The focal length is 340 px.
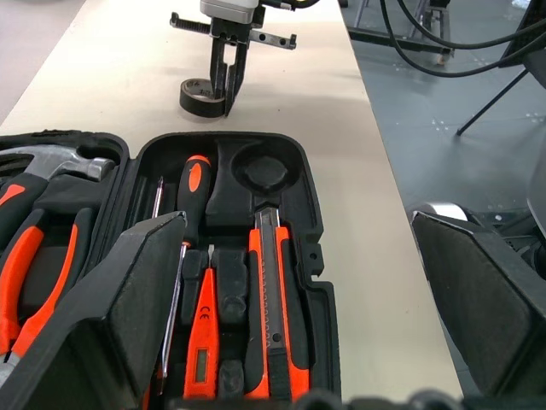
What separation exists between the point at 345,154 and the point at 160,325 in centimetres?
27.1

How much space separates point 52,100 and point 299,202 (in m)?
0.31

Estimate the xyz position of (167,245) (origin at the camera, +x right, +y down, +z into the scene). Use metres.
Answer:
(-0.027, 0.010, 0.087)

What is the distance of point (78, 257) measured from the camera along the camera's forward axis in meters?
0.22

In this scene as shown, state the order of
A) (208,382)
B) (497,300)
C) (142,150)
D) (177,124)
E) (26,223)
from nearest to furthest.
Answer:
(497,300), (208,382), (26,223), (142,150), (177,124)

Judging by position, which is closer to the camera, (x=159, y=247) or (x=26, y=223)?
(x=159, y=247)

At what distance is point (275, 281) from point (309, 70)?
0.29 m

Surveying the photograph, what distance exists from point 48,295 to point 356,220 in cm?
22.6

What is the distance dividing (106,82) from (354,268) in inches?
13.68

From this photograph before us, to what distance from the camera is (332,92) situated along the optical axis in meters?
0.38

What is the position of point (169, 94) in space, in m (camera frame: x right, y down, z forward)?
(-0.115, -0.126, 0.375)

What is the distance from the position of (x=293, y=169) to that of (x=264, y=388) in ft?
0.54

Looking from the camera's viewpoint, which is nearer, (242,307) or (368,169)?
(242,307)

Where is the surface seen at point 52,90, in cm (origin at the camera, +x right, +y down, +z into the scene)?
(-25.1, -13.3, 38.0)

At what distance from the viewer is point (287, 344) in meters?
0.20

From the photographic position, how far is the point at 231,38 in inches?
11.65

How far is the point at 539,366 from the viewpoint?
6.0cm

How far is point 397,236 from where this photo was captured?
0.27 meters

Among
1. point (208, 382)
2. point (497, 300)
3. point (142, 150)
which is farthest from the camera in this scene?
point (142, 150)

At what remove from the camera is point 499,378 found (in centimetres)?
6.7

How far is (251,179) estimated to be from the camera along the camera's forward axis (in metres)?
0.28

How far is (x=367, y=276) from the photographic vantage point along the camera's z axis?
247mm

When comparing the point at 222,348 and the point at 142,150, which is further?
the point at 142,150
